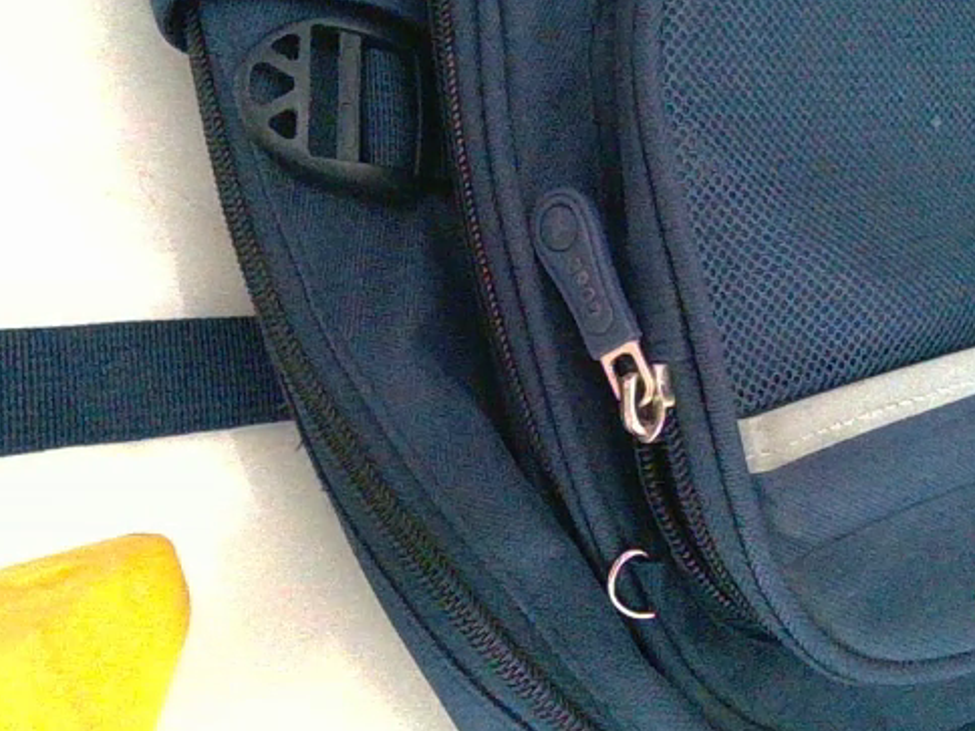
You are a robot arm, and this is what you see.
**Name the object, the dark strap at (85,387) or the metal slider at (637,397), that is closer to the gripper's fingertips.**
metal slider

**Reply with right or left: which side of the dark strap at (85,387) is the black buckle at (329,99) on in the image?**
right

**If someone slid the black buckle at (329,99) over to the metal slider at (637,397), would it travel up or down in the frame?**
down

